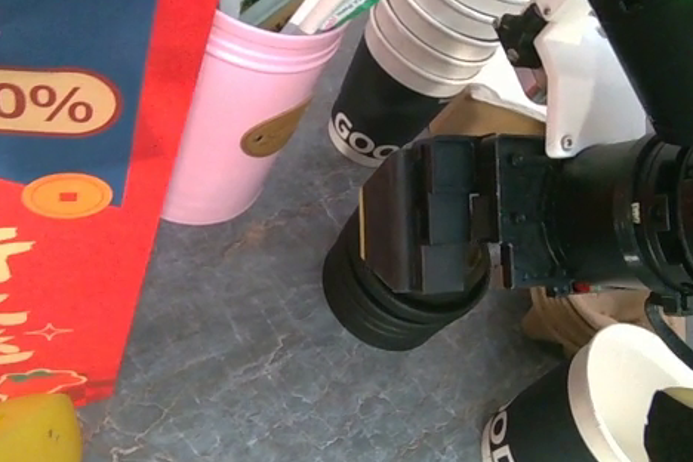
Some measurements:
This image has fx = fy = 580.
Input: Determine if the end effector, advanced 50 cm along its pointing direction, would still be short of the pink cup at x=242, y=132. Answer yes or no.
Output: no
Input: The pink cup at x=242, y=132 — left of the gripper or not? Answer yes or no.
Output: yes
